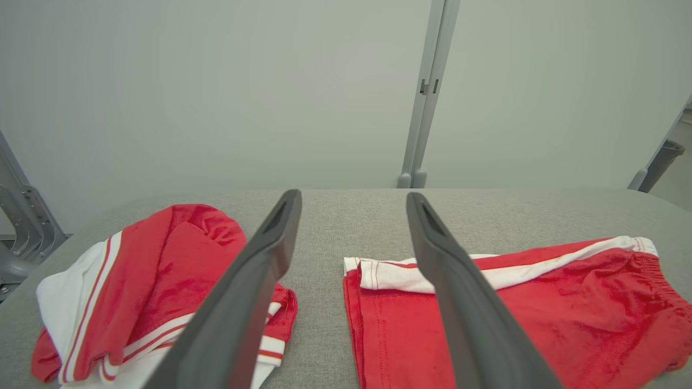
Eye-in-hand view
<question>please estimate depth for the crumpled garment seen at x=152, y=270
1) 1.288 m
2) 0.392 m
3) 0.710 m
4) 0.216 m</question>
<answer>4)</answer>
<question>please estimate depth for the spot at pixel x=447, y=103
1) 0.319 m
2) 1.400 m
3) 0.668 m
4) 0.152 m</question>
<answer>3)</answer>
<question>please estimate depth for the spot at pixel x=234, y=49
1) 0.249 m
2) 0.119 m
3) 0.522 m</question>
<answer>3)</answer>
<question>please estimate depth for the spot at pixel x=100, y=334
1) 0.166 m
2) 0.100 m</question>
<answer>1)</answer>
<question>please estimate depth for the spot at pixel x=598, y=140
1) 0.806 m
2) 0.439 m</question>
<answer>1)</answer>
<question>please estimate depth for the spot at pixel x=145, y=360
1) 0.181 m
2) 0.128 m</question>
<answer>1)</answer>
